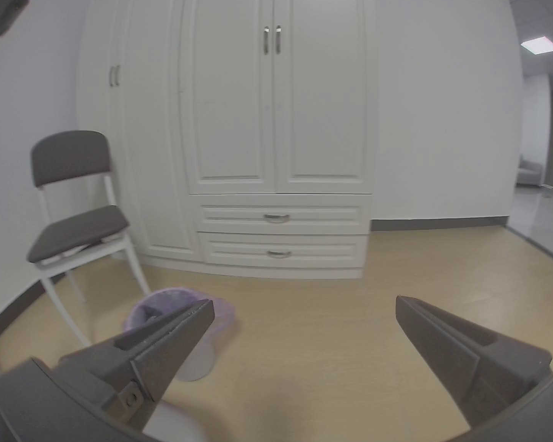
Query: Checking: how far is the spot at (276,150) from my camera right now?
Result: 0.735 meters
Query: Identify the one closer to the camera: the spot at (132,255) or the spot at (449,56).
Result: the spot at (132,255)
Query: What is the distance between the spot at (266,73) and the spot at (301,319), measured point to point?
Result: 0.956 meters
